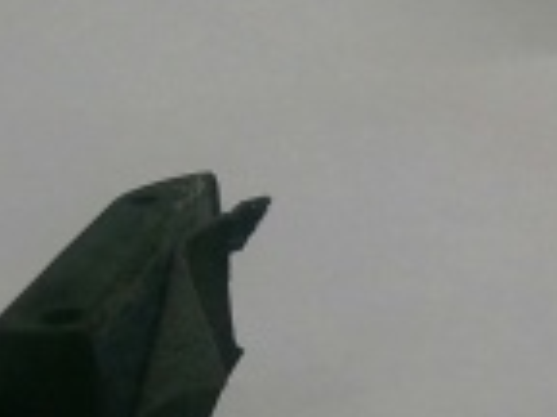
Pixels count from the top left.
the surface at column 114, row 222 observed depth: 0.099 metres
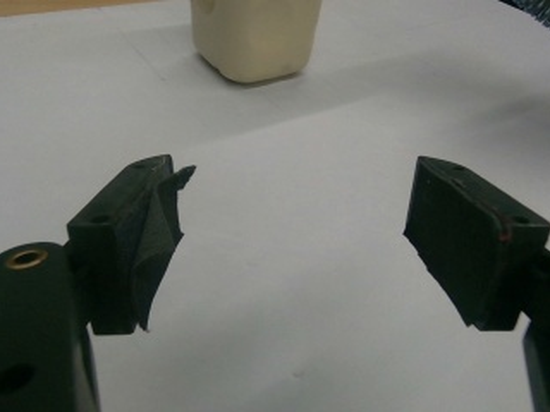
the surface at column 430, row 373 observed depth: 0.153 metres
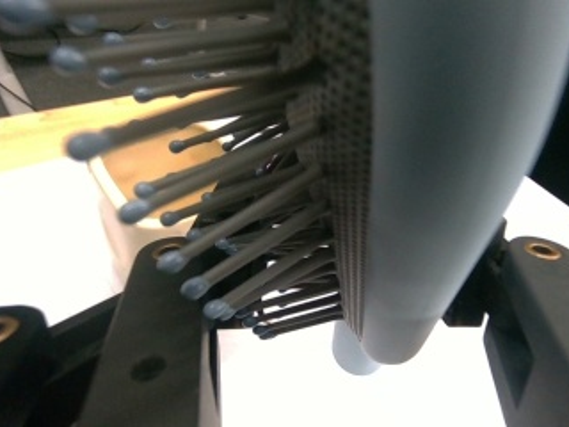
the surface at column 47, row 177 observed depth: 0.347 metres
